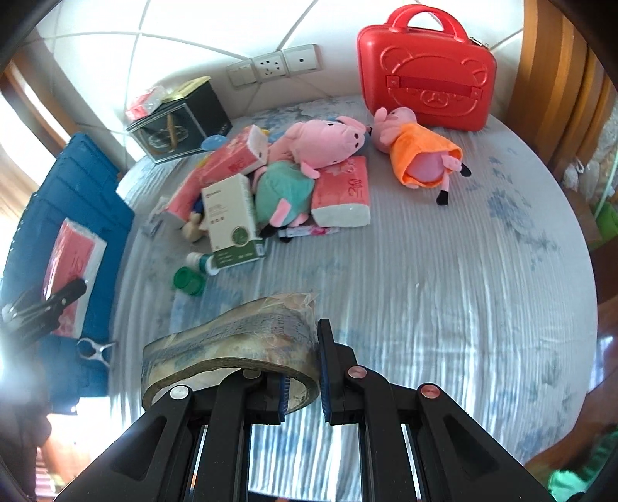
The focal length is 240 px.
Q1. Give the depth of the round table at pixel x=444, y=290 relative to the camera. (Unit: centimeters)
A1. 29.7 centimeters.

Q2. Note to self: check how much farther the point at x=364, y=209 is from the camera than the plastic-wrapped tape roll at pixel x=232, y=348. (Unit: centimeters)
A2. 24.6 centimeters.

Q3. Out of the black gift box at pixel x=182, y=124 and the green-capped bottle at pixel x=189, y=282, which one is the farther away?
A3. The black gift box.

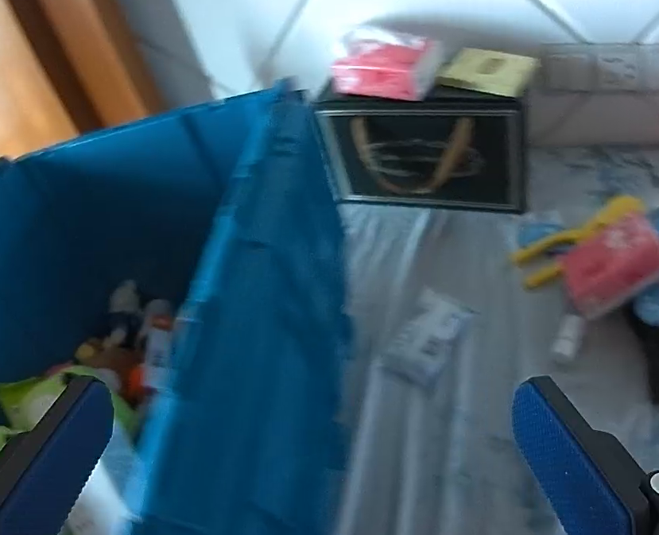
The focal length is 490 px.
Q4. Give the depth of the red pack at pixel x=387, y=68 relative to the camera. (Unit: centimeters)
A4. 55.0 centimeters.

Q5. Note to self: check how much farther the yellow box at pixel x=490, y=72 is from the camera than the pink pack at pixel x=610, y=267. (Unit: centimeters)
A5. 10.5 centimeters.

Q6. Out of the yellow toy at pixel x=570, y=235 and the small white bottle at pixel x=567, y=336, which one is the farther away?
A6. The yellow toy.

